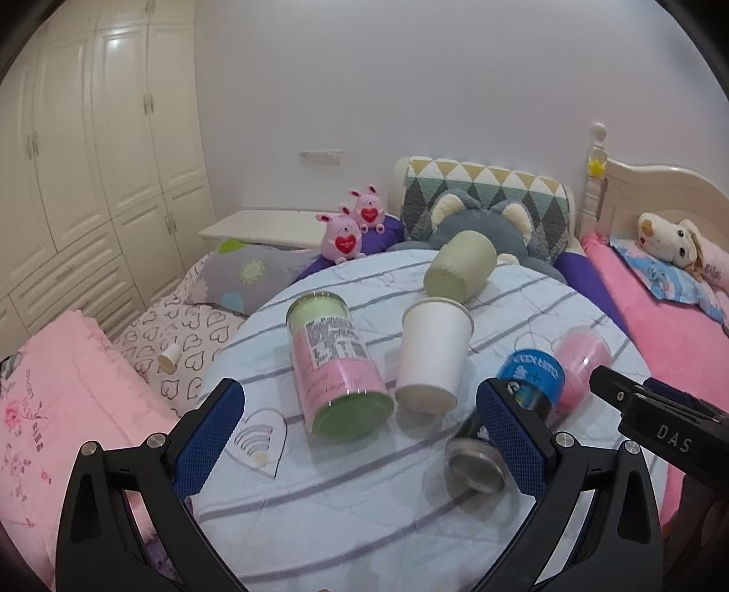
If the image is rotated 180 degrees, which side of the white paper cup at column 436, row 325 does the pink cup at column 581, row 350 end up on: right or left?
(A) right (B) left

B

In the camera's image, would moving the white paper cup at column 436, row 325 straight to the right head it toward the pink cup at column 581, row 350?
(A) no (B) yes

B

